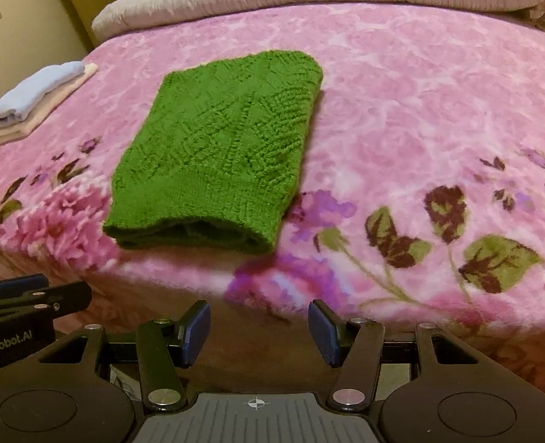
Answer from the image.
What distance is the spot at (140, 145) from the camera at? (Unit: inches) 13 in
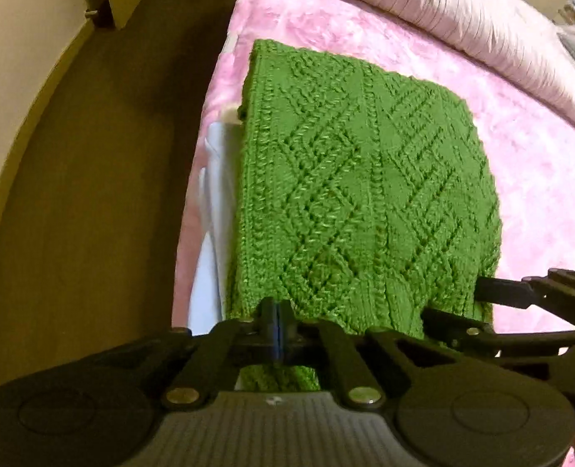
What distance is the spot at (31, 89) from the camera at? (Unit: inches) 32 in
